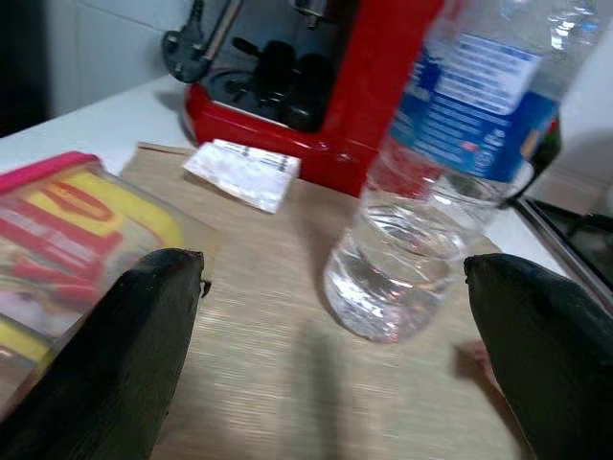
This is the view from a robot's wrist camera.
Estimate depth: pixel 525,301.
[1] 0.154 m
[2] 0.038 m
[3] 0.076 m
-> 3
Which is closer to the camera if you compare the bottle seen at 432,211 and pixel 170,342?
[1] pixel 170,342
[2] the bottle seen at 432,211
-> 1
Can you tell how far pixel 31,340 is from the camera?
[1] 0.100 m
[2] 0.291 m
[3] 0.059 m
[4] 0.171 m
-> 1
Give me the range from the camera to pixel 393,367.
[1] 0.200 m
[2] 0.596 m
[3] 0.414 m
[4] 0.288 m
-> 1
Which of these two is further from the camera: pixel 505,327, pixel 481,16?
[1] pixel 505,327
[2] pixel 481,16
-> 2
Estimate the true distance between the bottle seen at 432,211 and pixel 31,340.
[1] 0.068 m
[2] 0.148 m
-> 2
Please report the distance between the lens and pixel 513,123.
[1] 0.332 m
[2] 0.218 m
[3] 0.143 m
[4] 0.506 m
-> 3
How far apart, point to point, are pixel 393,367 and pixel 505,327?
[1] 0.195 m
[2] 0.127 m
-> 2
